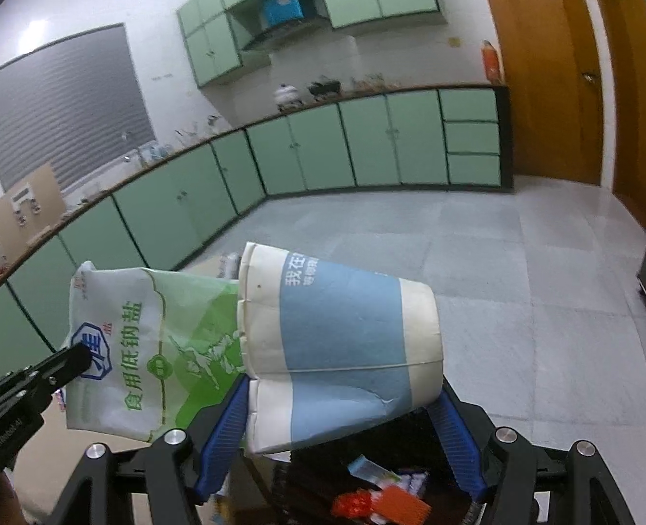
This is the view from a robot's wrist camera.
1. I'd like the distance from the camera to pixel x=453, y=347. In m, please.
0.871 m
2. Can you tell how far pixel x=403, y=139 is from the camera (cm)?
190.6 cm
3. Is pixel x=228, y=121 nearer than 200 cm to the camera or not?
no
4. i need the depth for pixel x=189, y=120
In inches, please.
96.9 in
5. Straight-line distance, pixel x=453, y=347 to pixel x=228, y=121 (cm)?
307.1 cm
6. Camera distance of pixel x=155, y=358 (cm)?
16.7 cm
